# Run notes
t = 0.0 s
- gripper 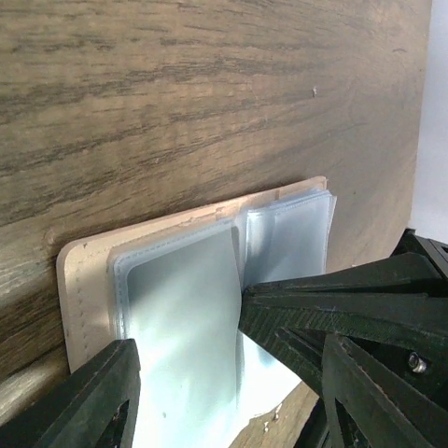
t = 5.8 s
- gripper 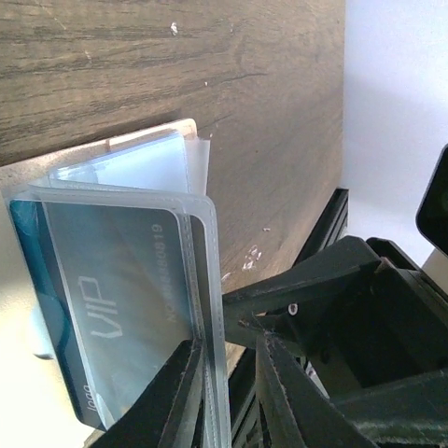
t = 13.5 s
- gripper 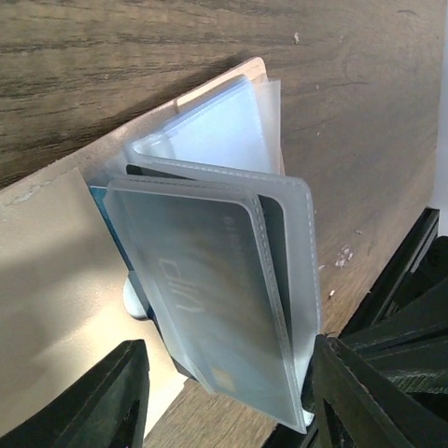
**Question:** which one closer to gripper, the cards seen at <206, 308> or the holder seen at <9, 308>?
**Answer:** cards

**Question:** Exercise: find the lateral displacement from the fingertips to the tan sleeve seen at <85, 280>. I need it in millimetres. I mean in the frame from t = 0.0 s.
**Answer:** 34 left

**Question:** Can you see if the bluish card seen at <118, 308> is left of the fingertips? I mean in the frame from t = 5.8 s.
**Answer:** yep

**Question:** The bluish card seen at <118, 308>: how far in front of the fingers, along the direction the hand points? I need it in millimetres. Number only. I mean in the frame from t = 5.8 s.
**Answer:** 13

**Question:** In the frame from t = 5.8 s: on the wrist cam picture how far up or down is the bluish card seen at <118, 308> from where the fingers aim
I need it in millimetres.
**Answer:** 7 up

